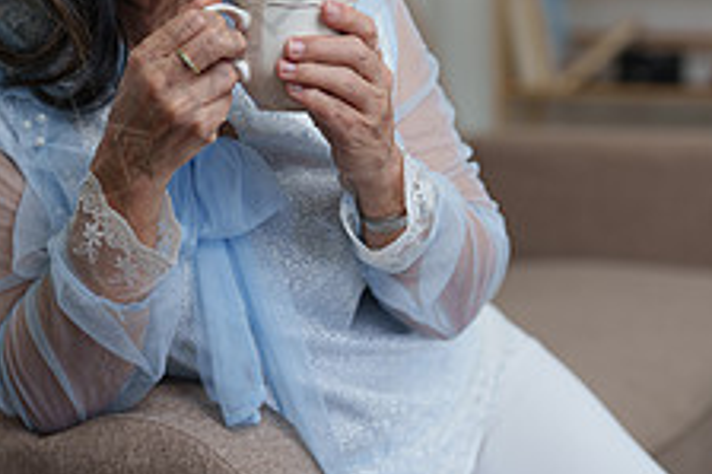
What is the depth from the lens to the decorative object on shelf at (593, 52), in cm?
394.1
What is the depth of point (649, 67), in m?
3.902
